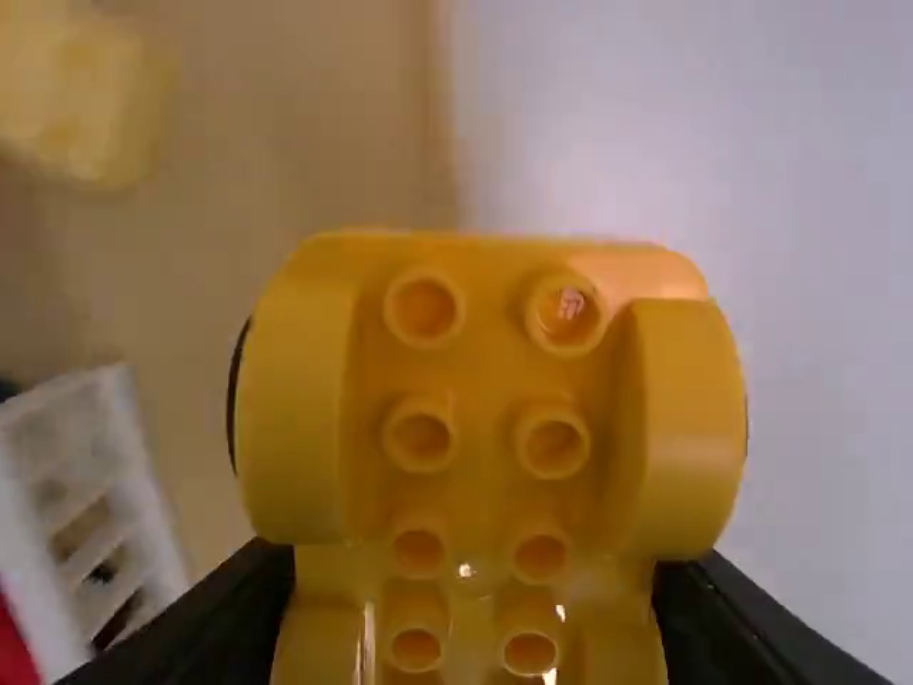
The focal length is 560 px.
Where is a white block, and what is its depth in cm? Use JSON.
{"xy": [109, 470], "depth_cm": 15.2}
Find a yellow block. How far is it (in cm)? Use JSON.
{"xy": [487, 357], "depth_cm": 6.4}
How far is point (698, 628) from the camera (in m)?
0.061
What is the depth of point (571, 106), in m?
0.140
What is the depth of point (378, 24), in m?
0.129
